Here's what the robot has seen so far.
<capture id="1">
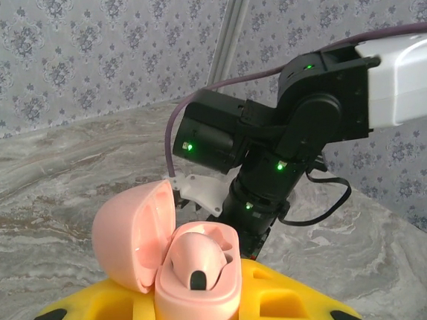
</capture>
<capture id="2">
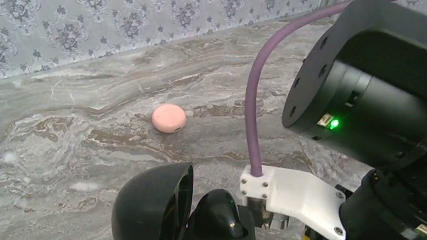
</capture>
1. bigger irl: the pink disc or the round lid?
the pink disc
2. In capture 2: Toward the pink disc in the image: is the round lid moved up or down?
up
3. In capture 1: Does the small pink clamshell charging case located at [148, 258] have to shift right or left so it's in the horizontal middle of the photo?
right
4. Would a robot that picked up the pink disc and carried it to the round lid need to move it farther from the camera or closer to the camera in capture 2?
closer
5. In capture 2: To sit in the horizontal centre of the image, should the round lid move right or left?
right
